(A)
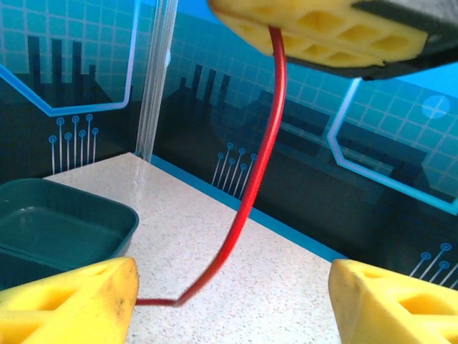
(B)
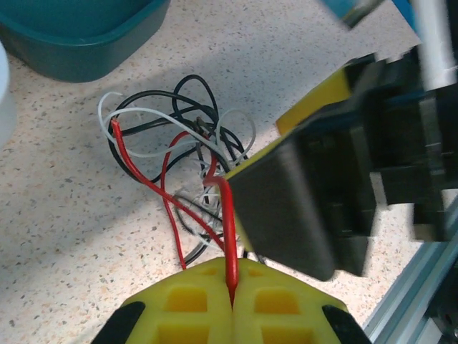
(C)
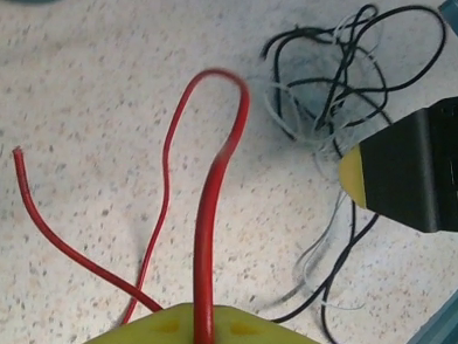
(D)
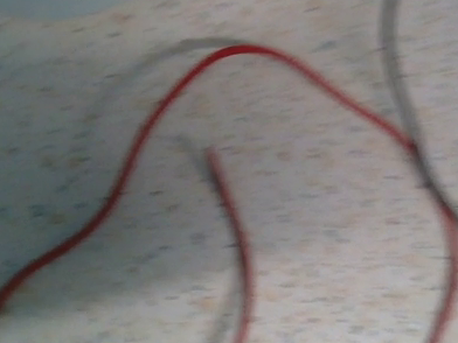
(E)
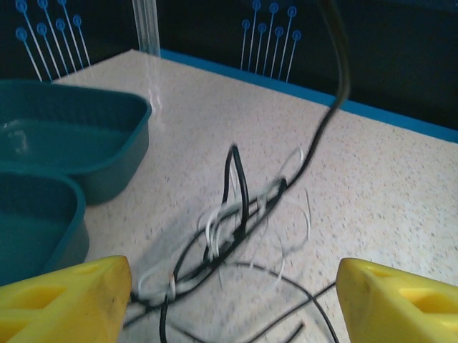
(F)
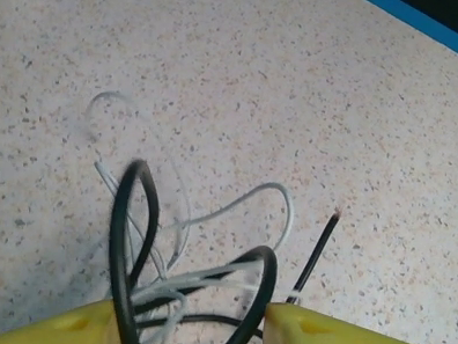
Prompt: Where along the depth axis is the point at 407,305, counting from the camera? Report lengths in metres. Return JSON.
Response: {"estimate_m": 0.236}

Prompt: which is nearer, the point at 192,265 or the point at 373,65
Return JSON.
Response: {"estimate": "point at 192,265"}

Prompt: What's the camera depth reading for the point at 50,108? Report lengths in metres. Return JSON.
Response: {"estimate_m": 0.227}

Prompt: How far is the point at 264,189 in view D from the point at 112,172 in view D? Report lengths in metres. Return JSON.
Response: {"estimate_m": 0.056}

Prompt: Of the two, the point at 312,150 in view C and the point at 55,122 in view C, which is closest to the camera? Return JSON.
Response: {"estimate": "point at 55,122 in view C"}

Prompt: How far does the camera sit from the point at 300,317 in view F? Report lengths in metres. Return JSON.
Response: {"estimate_m": 0.084}

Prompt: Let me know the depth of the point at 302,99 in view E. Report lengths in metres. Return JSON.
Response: {"estimate_m": 0.532}

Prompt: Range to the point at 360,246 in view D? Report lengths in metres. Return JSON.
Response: {"estimate_m": 0.185}

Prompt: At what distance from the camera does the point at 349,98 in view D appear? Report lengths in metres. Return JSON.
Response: {"estimate_m": 0.191}

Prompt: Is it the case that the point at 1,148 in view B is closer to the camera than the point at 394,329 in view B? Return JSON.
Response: {"estimate": true}

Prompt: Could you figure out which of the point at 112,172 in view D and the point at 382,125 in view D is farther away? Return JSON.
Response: {"estimate": "point at 382,125 in view D"}

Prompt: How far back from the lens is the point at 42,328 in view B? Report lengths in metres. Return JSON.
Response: {"estimate_m": 0.179}

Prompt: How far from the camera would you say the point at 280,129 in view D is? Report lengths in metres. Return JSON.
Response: {"estimate_m": 0.181}

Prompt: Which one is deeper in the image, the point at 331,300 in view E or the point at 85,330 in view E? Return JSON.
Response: {"estimate": "point at 331,300 in view E"}

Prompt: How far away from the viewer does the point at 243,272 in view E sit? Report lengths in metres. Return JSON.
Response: {"estimate_m": 0.263}

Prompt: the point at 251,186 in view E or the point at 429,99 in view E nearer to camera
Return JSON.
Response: {"estimate": "point at 251,186 in view E"}

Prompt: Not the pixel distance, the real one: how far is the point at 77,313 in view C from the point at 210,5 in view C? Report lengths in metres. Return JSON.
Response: {"estimate_m": 0.241}

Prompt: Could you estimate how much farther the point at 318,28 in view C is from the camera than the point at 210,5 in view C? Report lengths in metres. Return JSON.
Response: {"estimate_m": 0.055}

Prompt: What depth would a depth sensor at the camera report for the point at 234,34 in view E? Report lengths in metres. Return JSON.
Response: {"estimate_m": 0.598}

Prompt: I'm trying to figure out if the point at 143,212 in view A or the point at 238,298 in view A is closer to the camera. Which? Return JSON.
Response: {"estimate": "point at 238,298 in view A"}

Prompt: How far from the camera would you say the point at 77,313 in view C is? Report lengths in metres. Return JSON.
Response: {"estimate_m": 0.241}

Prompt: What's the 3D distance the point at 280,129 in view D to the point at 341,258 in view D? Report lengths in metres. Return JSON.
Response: {"estimate_m": 0.059}

